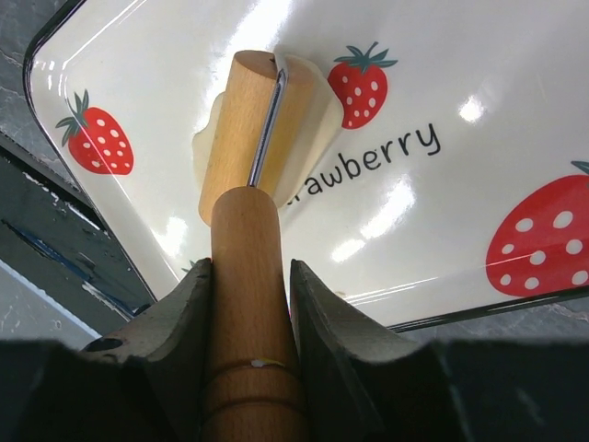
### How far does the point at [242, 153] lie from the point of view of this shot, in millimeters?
around 196 millimeters

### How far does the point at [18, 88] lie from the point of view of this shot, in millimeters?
around 277 millimeters

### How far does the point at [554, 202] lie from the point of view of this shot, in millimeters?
around 209 millimeters

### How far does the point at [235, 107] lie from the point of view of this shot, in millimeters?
around 187 millimeters

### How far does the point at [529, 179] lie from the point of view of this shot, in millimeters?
around 207 millimeters

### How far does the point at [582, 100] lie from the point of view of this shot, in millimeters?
around 188 millimeters

